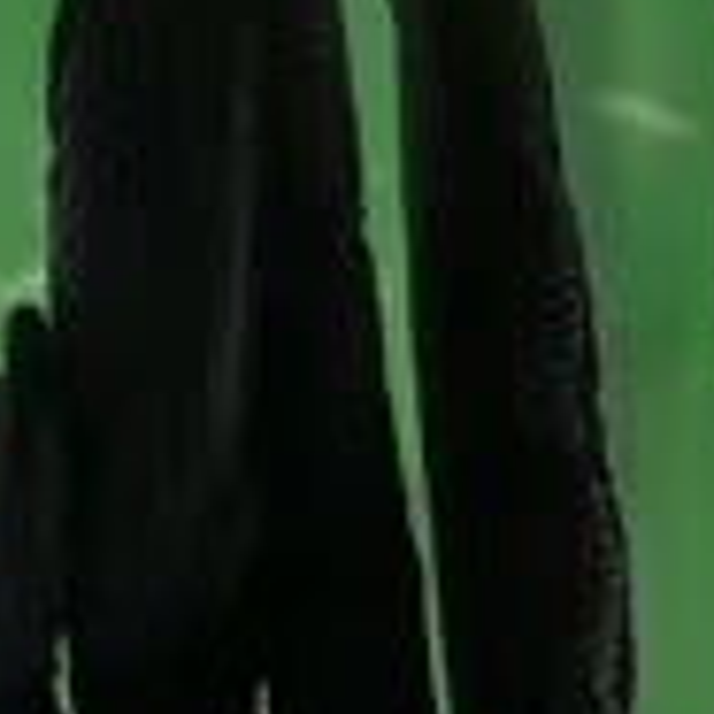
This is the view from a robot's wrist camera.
When pixel (34, 203) and pixel (671, 449) are compared by camera distance, the farther is pixel (671, 449).
Between pixel (610, 234) and pixel (671, 134), the distance is 0.11 m.
Of pixel (602, 72) and pixel (702, 602), the camera is farther from pixel (702, 602).
In camera coordinates, pixel (610, 234) has a depth of 1.29 m.
